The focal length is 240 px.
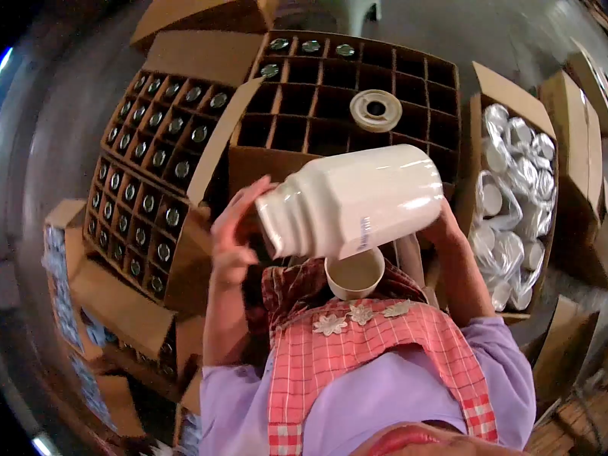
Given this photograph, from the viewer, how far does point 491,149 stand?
506 mm

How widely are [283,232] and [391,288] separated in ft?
0.808

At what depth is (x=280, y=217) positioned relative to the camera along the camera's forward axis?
0.252 meters

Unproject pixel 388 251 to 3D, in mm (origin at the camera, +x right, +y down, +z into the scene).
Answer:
(150, 41, 398)

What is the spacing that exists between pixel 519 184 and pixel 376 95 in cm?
50.7

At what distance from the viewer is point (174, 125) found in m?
0.636

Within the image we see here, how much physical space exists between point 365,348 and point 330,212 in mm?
161

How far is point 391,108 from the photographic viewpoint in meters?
0.541

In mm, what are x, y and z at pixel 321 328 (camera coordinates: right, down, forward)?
(20, 122, 268)

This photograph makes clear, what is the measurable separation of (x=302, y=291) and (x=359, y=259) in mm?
120

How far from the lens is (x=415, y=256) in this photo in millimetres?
413

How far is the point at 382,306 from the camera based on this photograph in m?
0.303

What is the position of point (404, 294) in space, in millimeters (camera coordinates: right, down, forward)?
(183, 123, 392)

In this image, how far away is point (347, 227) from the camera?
24.5 cm

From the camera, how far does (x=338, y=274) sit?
1.360ft

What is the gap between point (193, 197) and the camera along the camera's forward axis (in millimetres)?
544
